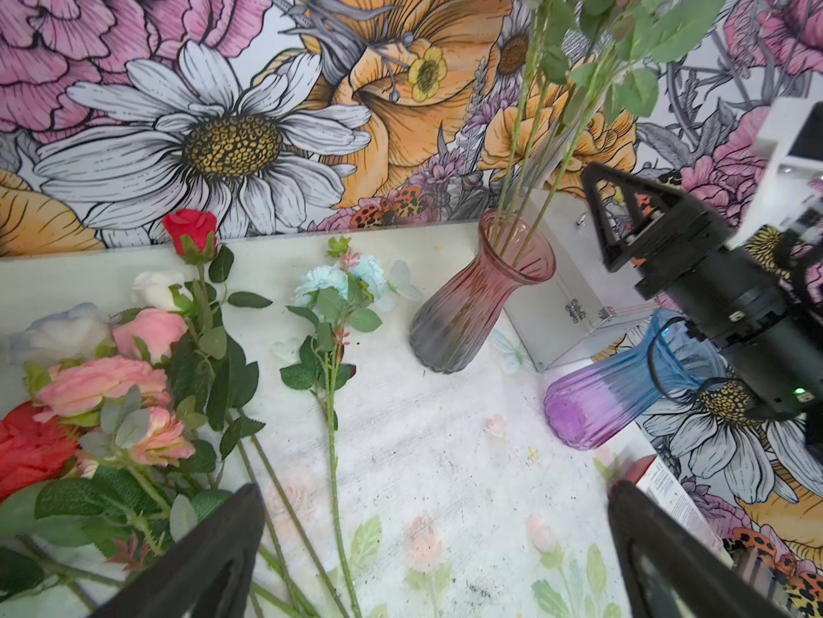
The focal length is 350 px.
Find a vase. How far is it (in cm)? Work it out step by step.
Pixel: (457, 318)
Endpoints: (433, 370), (530, 227)
Apparent size = sqrt((530 - 433)**2 + (370 - 227)**2) = 173 px
Physical size ~ 22.2 cm
Distance = focal length * physical size / apparent size = 350 * 22.2 / 173 = 44.9 cm
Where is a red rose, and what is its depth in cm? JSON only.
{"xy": [194, 224], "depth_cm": 42.5}
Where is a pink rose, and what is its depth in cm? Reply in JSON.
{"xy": [159, 326], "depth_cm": 34.6}
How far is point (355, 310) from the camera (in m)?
0.461
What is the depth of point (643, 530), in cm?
8.3
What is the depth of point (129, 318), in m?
0.346
